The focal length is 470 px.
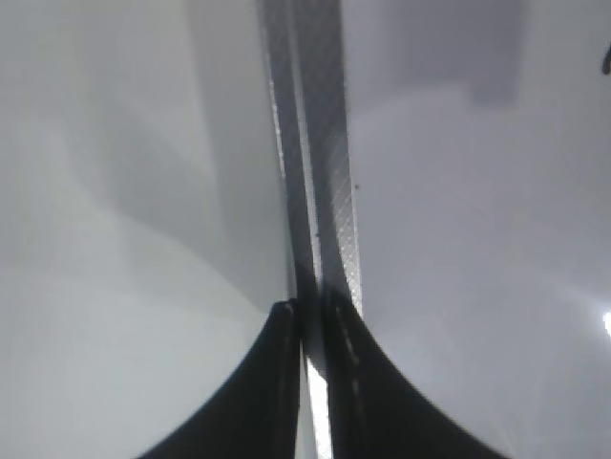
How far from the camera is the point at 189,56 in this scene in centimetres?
11.6

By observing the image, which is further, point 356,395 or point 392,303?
point 392,303

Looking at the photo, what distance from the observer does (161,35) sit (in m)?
0.114

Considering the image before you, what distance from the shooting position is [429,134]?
123 millimetres

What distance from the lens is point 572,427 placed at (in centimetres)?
15.7

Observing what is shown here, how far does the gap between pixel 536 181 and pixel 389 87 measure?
4.8 cm

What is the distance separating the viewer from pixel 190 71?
118mm

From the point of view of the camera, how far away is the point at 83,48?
0.115 meters

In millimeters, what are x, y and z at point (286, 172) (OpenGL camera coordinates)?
(-6, 12, -125)

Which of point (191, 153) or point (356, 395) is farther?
point (191, 153)

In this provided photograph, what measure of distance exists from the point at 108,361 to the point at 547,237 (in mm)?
136

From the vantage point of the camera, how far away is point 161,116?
12.1 centimetres

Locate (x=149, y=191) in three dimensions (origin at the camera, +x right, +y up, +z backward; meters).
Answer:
(-0.043, 0.007, -0.128)

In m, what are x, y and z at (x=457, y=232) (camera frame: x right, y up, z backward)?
(0.042, -0.005, -0.132)

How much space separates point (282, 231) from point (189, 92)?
0.146 feet

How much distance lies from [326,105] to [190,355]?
0.086 m

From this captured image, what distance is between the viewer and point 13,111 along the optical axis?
120mm

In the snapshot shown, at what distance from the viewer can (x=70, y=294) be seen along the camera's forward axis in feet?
0.453

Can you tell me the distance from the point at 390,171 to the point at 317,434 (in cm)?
8.0

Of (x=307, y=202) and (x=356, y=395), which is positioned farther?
(x=307, y=202)
